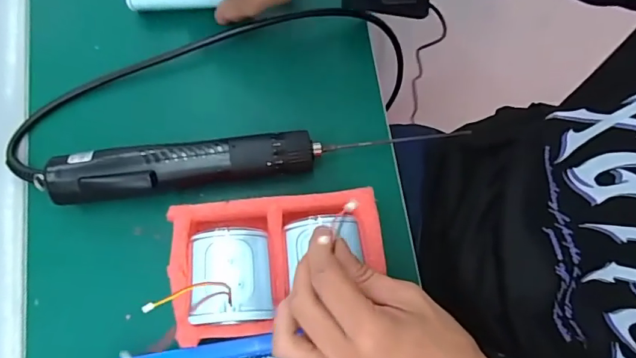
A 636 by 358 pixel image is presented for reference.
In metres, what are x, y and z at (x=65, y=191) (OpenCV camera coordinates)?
(-0.185, 0.009, 0.326)

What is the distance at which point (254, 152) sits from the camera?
338mm

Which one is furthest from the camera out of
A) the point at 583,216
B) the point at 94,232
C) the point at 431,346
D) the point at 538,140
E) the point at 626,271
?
the point at 538,140

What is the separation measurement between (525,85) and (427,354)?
2.110 ft

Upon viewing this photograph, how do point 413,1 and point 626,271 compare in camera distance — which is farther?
point 413,1

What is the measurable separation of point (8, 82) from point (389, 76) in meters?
1.375

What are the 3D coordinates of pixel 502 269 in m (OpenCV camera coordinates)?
(0.151, 0.075, 0.381)

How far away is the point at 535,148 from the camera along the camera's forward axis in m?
0.380

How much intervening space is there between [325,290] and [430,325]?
0.058 m

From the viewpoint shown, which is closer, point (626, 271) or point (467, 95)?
point (626, 271)

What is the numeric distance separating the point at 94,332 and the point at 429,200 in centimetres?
33.9

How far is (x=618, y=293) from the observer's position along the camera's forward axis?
0.286m

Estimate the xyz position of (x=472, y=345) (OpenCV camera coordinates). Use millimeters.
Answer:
(83, 90, 249)

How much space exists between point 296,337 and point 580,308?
0.203 m

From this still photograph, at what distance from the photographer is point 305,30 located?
40.7 centimetres

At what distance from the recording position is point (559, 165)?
1.036ft

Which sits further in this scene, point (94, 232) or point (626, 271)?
point (94, 232)

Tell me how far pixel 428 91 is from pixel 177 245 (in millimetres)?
583

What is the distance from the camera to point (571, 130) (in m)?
0.312

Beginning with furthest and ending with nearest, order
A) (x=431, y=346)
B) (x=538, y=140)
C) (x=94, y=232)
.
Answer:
(x=538, y=140) > (x=94, y=232) > (x=431, y=346)

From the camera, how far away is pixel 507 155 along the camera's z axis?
1.362ft

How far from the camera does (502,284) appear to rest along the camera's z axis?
375 millimetres

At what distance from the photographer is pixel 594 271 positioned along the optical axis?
0.994ft
